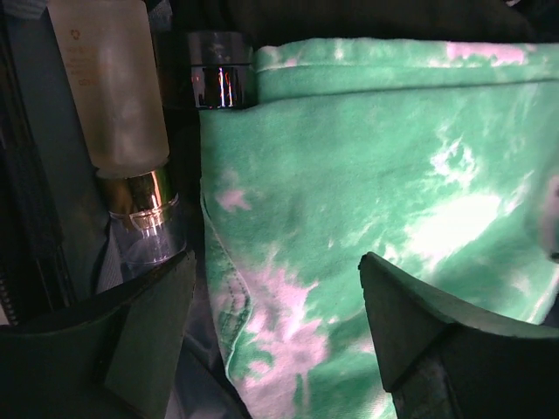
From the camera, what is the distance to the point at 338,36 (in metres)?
0.172

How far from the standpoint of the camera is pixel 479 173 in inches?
8.36

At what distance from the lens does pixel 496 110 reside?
7.86 inches

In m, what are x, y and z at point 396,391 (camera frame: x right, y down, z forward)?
(0.035, 0.054, 0.102)

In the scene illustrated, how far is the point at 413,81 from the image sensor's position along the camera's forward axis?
0.179 meters

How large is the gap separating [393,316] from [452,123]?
136mm

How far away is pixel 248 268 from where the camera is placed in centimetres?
17.5

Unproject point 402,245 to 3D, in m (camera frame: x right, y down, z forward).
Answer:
(0.076, 0.021, 0.212)

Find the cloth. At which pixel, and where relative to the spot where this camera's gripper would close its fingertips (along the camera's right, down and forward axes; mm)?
(376, 157), offset (54, -49, 35)

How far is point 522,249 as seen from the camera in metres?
0.248

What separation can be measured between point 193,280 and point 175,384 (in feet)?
0.306

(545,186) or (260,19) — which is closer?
(260,19)

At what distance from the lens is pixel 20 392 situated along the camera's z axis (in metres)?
0.054

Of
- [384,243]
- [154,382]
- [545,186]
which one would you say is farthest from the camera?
[545,186]

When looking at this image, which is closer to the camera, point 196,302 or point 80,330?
point 80,330

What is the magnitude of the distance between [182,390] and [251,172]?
139mm

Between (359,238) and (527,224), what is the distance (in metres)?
0.149

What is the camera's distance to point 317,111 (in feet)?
0.549

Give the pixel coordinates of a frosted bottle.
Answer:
(109, 88)

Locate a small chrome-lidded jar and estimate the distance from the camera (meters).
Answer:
(220, 74), 0.149 meters
